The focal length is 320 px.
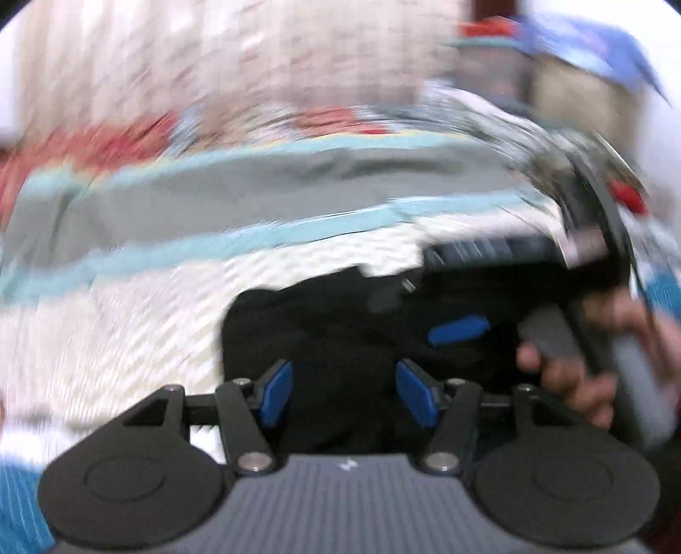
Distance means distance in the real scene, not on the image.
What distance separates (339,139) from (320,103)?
2.331ft

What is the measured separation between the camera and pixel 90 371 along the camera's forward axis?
24.7 centimetres

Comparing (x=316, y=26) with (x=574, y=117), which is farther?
(x=316, y=26)

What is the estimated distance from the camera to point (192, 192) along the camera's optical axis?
1.939 ft

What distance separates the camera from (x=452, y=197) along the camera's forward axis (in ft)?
2.053

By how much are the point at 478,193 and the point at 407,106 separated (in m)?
0.796

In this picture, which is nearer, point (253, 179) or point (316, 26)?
point (253, 179)

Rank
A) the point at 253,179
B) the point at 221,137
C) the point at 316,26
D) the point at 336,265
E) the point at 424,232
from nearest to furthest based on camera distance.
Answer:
1. the point at 336,265
2. the point at 424,232
3. the point at 253,179
4. the point at 221,137
5. the point at 316,26

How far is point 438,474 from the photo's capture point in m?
0.057

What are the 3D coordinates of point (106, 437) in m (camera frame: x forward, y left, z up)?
(0.057, 0.061, -0.036)

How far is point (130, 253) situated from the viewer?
45.4 cm

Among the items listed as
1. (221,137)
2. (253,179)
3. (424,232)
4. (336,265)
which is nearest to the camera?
(336,265)

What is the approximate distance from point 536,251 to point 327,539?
0.468ft

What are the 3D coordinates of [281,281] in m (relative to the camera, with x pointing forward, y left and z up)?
(0.391, 0.083, 0.015)

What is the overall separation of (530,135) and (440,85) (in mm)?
652

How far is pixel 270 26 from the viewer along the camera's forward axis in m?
0.936

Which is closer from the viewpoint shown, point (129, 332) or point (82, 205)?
point (129, 332)

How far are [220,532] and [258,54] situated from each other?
1.440 m

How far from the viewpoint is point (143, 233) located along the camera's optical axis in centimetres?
49.9

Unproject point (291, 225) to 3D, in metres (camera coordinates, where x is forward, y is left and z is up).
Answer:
(0.529, 0.097, 0.115)

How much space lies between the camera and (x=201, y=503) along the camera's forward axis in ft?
0.148

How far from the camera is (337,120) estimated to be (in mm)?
1016

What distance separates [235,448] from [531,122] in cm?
119.1
